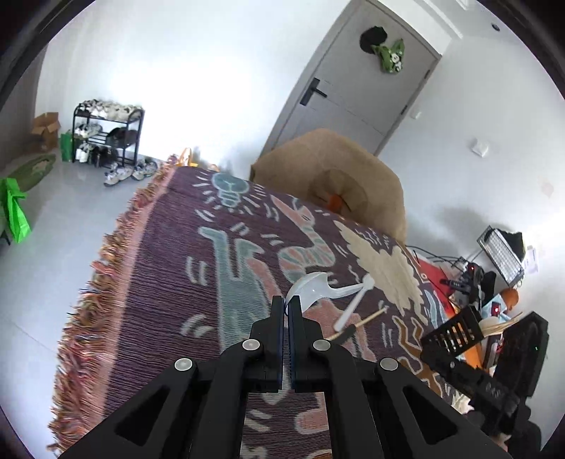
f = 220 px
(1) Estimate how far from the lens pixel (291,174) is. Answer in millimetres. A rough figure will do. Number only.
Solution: 645
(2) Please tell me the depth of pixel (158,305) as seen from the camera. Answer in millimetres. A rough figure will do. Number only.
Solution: 187
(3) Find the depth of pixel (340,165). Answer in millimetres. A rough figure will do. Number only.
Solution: 677
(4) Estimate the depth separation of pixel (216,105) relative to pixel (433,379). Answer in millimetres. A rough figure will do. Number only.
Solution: 981
